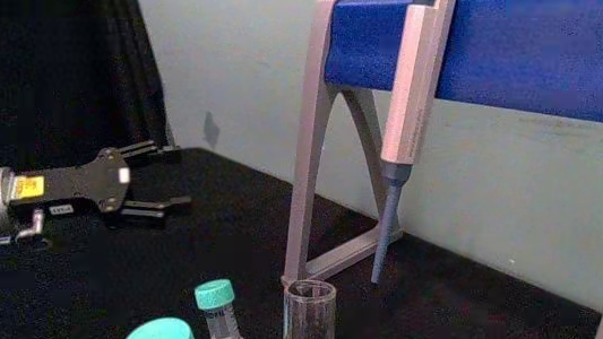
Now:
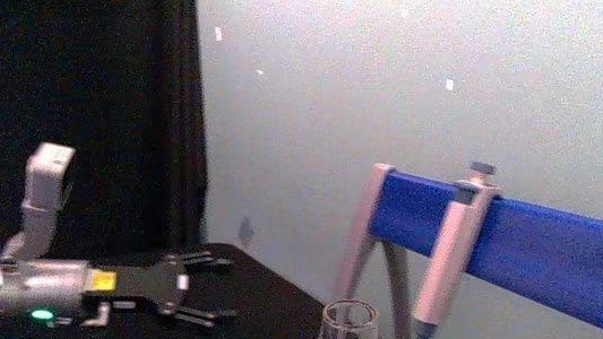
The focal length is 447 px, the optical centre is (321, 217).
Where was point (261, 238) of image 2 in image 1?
[227, 133]
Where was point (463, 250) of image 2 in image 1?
[430, 66]
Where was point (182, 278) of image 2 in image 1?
[123, 172]
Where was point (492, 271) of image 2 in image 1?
[470, 89]
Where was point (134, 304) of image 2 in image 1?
[71, 207]
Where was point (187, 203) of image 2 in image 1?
[145, 112]
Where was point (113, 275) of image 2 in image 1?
[41, 179]
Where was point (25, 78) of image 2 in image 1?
out of view
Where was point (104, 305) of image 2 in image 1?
[37, 213]
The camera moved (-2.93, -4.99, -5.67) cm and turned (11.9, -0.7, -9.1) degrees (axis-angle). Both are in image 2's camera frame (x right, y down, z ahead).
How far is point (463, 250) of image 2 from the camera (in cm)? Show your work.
Match in image 1: (430, 66)
Lens distortion: small
Corrected for the turn = (430, 66) rotated by (-11.9, 0.7, 9.1) degrees = (446, 182)
Disparity in y = 182 - 250 = -68 px
Pixels from centre = 182 - 217 = -35 px
Depth = (focal length * move down - pixels from centre * move ahead) / disparity = (447 * (-4.99) - (-35) * (-5.67)) / (-68) = (-2230.53 - 198.45) / (-68) = -2428.98 / (-68) = 35.7 cm
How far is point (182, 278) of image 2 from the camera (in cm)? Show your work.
Match in image 1: (123, 172)
Lens distortion: small
Corrected for the turn = (123, 172) rotated by (-11.9, 0.7, 9.1) degrees = (133, 235)
Disparity in x = 133 - 182 = -49 px
Pixels from centre = 133 - 321 = -188 px
Depth = (focal length * move right - pixels from centre * move ahead) / disparity = (447 * (-2.93) - (-188) * (-5.67)) / (-49) = (-1309.71 - 1065.96) / (-49) = -2375.67 / (-49) = 48.5 cm
